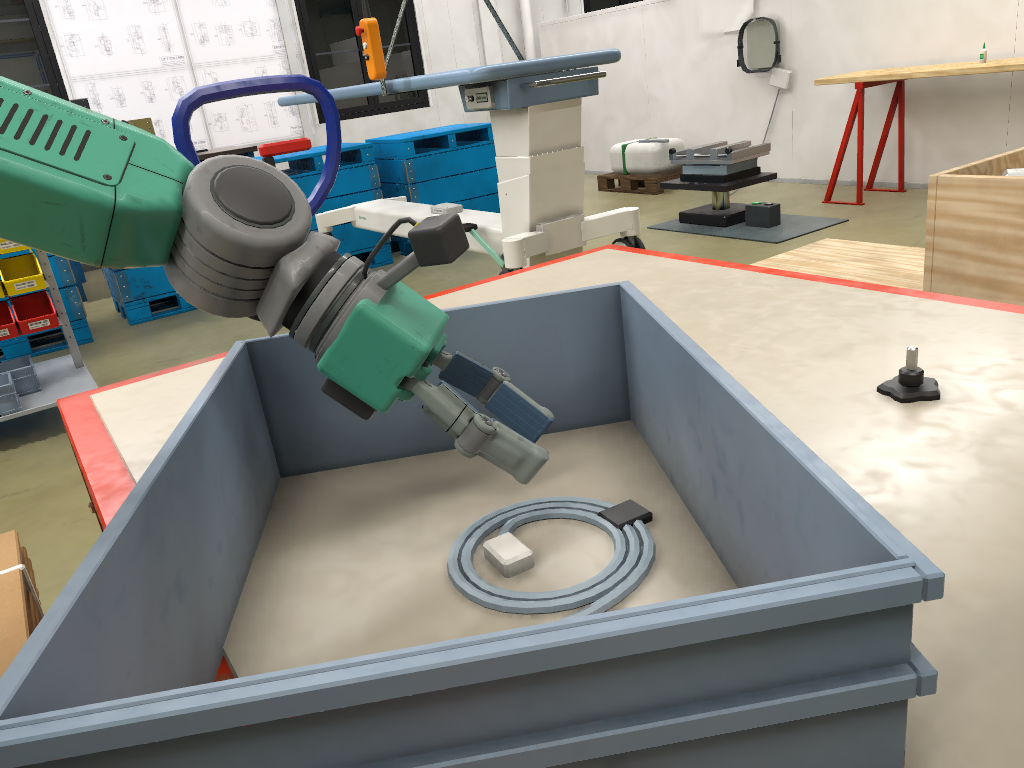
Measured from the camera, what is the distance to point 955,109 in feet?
18.03

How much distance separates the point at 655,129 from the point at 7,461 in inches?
252.60

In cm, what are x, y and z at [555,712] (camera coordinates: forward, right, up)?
(25.9, 1.4, -10.5)

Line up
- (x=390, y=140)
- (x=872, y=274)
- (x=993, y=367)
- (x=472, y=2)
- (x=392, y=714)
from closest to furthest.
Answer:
(x=392, y=714)
(x=993, y=367)
(x=872, y=274)
(x=390, y=140)
(x=472, y=2)

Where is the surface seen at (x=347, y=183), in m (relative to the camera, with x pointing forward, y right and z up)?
(5.500, -1.111, 1.354)

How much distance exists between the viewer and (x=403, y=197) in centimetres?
471.6

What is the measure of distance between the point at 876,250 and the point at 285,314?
6.772 feet

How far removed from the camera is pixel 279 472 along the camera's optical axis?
635mm

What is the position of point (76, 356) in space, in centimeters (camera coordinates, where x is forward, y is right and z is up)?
(375.3, -200.6, 12.7)

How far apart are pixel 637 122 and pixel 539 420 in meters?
8.07

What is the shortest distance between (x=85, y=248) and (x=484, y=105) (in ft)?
8.50

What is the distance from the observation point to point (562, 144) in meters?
2.98

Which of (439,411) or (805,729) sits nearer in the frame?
(805,729)

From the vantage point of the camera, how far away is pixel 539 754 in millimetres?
257

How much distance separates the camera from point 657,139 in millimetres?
7168

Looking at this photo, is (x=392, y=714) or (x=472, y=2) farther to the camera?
(x=472, y=2)

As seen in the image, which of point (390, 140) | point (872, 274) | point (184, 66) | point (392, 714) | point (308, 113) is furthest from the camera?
point (308, 113)

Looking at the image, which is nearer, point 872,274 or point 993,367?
point 993,367

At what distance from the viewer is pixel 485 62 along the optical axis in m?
8.83

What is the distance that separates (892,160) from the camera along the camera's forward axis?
597.7 centimetres

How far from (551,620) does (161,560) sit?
7.72 inches

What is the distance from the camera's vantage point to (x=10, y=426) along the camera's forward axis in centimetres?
358.8

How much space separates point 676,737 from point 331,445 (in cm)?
42.4
